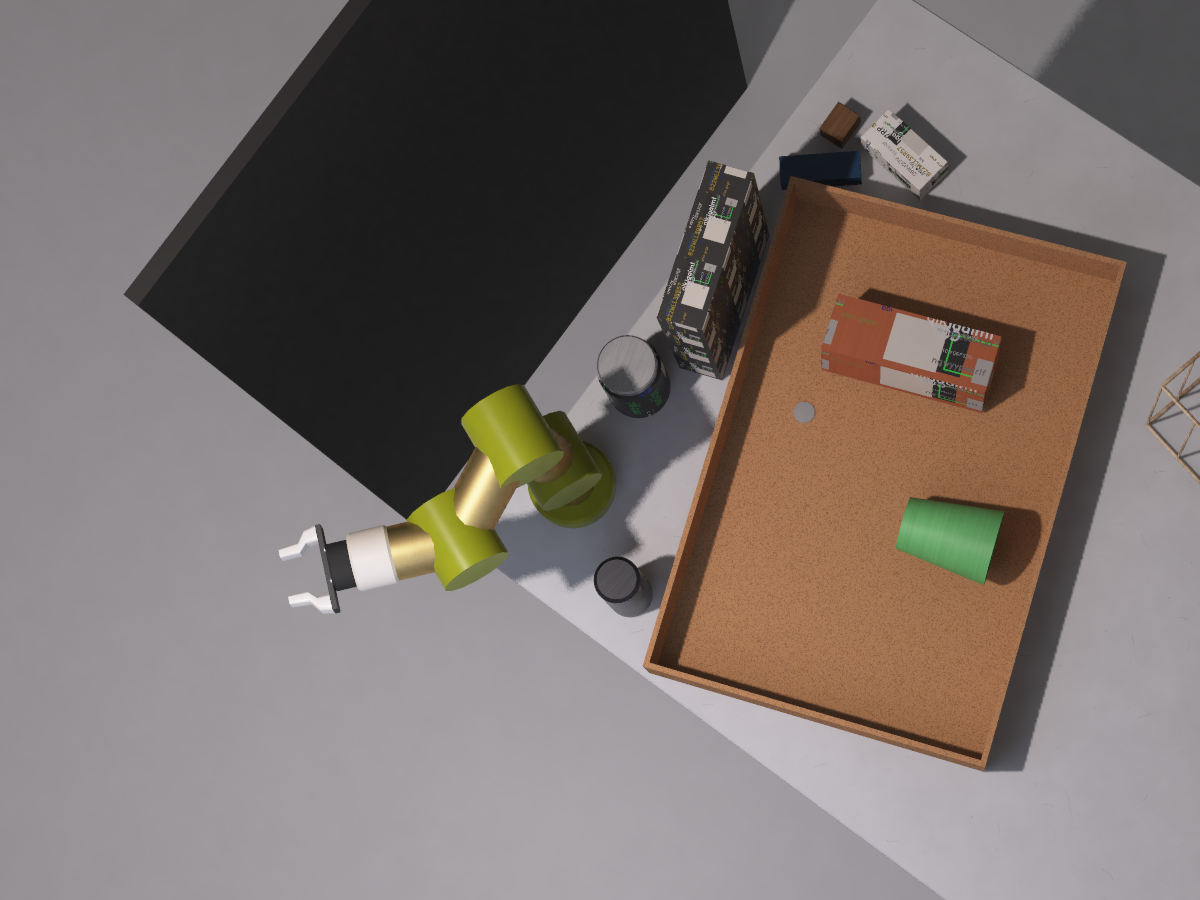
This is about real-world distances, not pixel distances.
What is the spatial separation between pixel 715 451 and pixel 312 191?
1.820 ft

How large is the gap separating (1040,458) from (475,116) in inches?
31.21

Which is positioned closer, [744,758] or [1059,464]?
[1059,464]

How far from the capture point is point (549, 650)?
154.65 inches

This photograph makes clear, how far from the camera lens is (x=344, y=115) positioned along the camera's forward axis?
275.9 centimetres

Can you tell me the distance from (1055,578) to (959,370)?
26.5 centimetres

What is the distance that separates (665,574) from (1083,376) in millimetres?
539

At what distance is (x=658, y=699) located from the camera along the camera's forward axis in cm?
389.2

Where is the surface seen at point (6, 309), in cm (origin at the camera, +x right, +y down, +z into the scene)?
(-96.4, -22.8, 415.2)

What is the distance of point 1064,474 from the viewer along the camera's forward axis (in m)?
2.886

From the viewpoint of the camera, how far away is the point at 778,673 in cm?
295.7

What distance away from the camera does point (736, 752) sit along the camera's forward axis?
386.1cm

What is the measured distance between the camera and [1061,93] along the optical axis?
398.9 cm

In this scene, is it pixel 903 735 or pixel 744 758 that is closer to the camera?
pixel 903 735

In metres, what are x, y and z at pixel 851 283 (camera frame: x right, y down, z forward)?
(0.299, -0.198, 3.034)

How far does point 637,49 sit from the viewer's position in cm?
347.1
